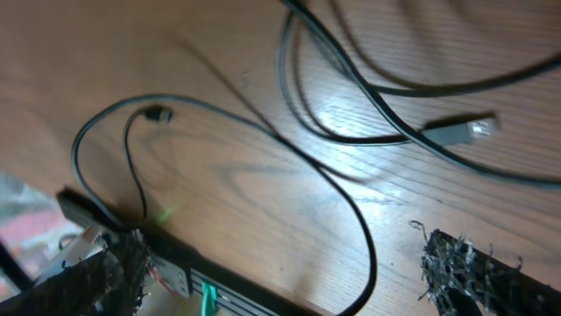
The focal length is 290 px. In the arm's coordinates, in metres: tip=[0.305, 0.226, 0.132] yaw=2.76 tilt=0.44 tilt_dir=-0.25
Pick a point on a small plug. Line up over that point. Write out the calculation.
Small plug: at (159, 113)
Where the gripper would land: (362, 121)
Error right in the image: about -0.209 m
Error up in the image: about -0.025 m, after correcting for the viewing angle (in raw pixels, the point is above the landing spot)
Image right, in the arm's axes = (cos(yaw), sin(yaw)) = (cos(2.76), sin(2.76)) = (-0.928, 0.372)
Image up, in the arm's axes = (-sin(yaw), cos(yaw)) = (-0.372, -0.928)
Move = error right * image right + error up * image up = -0.209 * (-0.928, 0.372) + (-0.025) * (-0.372, -0.928) = (0.203, -0.055) m
Target = tip + move = (0.305, 0.226) + (0.203, -0.055) = (0.508, 0.171) m
Length of the move = sqrt(0.203^2 + (-0.055)^2) = 0.210 m
Lined up to begin with (within 0.02 m)? 0.210 >= 0.02, so no
